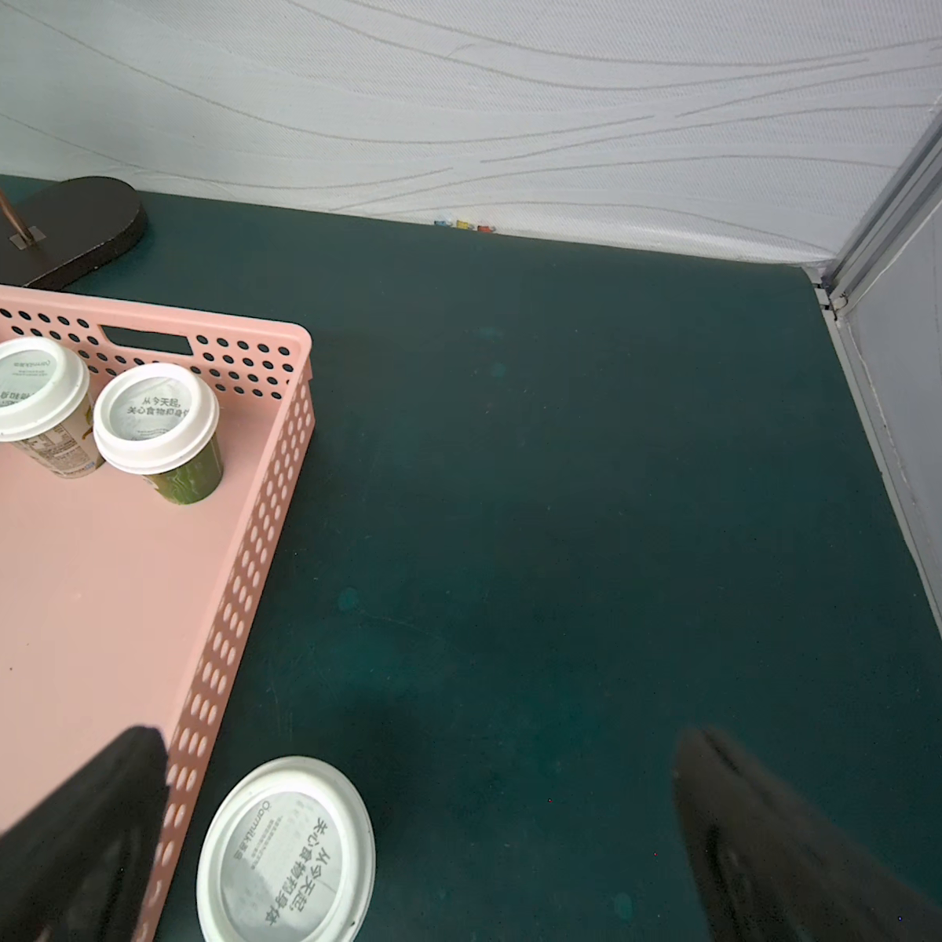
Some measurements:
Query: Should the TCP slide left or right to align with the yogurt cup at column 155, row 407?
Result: Left.
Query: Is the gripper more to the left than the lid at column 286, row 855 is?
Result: Nope.
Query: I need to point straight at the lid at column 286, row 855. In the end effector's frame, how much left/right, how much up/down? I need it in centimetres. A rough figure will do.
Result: 5 centimetres to the left, 14 centimetres down.
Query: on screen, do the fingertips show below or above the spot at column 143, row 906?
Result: Above.
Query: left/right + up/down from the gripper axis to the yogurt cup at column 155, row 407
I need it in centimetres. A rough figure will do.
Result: 17 centimetres to the left, 4 centimetres down.
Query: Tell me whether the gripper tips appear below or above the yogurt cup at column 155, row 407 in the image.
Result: Below.
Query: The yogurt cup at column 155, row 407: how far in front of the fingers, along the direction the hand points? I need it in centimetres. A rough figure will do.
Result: 26 centimetres.
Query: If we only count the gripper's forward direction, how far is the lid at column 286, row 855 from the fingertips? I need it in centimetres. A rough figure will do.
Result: 6 centimetres.
